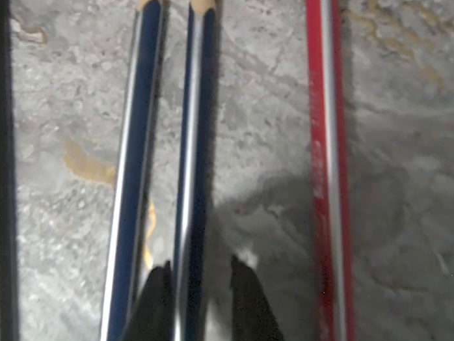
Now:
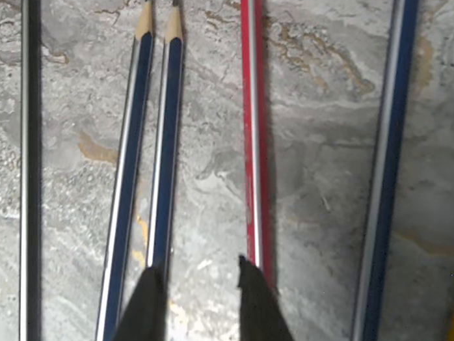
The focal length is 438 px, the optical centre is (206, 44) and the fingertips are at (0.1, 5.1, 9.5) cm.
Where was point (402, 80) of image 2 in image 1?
out of view
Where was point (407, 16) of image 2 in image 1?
out of view
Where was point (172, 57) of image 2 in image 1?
[204, 38]
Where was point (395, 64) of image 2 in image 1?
out of view
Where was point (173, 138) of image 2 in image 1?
[203, 155]
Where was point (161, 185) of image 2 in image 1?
[190, 224]
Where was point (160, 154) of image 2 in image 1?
[189, 179]
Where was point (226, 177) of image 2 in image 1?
[282, 215]
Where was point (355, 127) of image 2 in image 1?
out of view
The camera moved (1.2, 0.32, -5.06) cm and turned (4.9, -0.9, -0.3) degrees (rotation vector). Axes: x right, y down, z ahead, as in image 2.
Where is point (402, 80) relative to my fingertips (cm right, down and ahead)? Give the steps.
Match in image 1: out of view, so can't triangulate
Estimated depth: about 12.6 cm
Right of the camera = (x - centre x) * depth / focal length = (402 - 206) * 12.6 / 438 = 5.6 cm
Down from the camera = (y - centre y) * depth / focal length = (80 - 44) * 12.6 / 438 = 1.0 cm
From the fingertips = (right, down, depth) - fingertips = (5.6, 1.0, 12.6) - (0.1, 5.1, 9.5) = (5.5, -4.1, 3.1) cm
Between the fingers? no
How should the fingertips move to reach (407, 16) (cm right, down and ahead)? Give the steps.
Match in image 1: out of view, so can't triangulate
Estimated depth: about 12.8 cm
Right of the camera = (x - centre x) * depth / focal length = (407 - 206) * 12.8 / 438 = 5.9 cm
Down from the camera = (y - centre y) * depth / focal length = (16 - 44) * 12.8 / 438 = -0.8 cm
From the fingertips = (right, down, depth) - fingertips = (5.9, -0.8, 12.8) - (0.1, 5.1, 9.5) = (5.8, -5.9, 3.3) cm
Between the fingers? no
